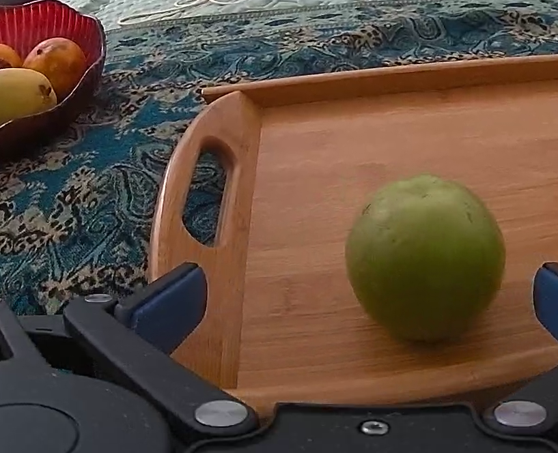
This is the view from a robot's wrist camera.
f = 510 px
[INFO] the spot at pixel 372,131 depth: 310 mm.
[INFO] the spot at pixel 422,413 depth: 65 mm.
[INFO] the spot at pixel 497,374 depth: 148 mm.
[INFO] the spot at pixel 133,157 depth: 329 mm.
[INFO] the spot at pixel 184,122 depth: 371 mm.
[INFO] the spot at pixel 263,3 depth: 598 mm.
